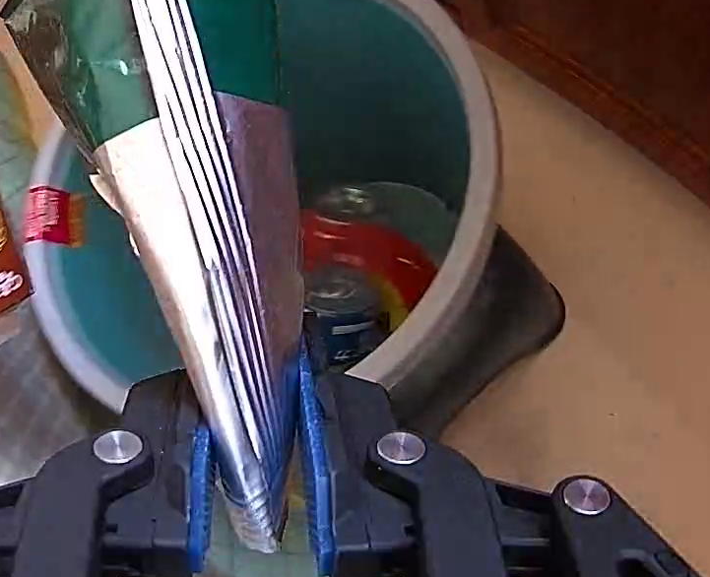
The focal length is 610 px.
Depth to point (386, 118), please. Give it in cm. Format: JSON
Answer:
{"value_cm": 38.6}
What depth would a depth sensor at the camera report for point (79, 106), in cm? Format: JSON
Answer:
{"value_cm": 8.5}
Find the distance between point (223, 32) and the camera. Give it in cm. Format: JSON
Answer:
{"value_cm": 8.7}
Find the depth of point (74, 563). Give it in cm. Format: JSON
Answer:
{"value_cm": 5.8}
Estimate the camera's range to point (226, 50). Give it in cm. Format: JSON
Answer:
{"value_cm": 8.7}
